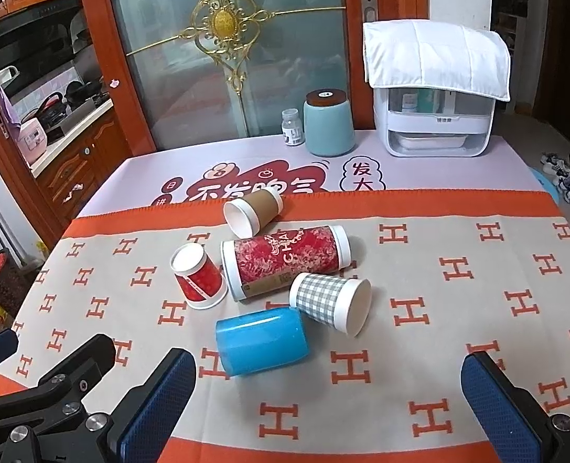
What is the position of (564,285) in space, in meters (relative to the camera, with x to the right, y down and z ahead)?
(0.445, 0.075, 0.366)

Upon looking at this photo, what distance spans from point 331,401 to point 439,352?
15.1cm

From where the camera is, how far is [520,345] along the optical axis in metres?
0.324

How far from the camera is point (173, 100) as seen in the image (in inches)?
34.70

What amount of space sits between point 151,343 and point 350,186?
468 mm

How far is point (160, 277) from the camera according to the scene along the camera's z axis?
1.774 ft

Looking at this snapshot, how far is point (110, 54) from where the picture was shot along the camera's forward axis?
745 millimetres

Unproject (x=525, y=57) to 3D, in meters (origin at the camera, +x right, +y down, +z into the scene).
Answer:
(2.331, -1.885, 2.236)

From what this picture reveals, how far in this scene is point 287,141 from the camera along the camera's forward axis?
0.803 meters

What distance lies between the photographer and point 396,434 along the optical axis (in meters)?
0.290

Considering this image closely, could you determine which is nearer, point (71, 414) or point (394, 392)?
point (71, 414)

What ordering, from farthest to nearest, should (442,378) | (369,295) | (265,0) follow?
(265,0) → (369,295) → (442,378)

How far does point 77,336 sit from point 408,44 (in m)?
0.818

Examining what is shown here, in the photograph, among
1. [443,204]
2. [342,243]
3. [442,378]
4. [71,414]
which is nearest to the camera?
[71,414]

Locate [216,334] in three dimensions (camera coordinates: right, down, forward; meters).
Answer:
(-0.083, 0.120, 0.364)

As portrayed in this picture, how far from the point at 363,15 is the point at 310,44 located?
0.514ft

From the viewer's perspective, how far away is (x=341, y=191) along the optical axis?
628 millimetres

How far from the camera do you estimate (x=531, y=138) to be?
7.024ft

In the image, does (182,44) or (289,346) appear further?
(182,44)

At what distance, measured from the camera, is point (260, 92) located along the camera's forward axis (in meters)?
0.850

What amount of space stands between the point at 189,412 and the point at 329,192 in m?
0.467

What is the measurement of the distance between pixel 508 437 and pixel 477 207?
56.1 cm
